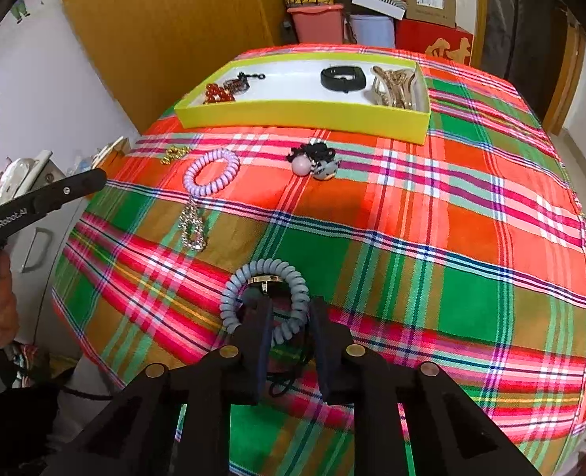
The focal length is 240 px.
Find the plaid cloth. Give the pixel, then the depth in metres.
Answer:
[409, 215], 0.154 metres

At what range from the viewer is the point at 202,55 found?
651 millimetres

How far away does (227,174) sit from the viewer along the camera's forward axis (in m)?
0.197

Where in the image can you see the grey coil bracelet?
(265, 294)

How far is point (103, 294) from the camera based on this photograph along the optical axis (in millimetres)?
165

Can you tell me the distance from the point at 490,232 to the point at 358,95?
202 mm

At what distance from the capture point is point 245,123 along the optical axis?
0.236 meters

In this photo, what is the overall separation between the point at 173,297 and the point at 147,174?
166mm

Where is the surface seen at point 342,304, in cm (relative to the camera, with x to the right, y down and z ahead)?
(2.8, 3.8, 13.3)

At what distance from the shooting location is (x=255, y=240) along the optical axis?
16.5 centimetres

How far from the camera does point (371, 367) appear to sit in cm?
6.6

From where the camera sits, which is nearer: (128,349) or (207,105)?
(128,349)

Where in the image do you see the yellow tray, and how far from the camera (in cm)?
(302, 114), 20.6 cm

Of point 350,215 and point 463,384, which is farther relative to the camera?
point 350,215

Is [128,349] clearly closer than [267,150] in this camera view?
Yes

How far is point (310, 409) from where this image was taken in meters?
0.105

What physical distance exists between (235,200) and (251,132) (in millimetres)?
93

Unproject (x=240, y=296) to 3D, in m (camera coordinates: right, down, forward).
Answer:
(-0.031, 0.035, 0.139)

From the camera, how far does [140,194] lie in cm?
22.1

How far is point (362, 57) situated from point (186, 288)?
33.6cm
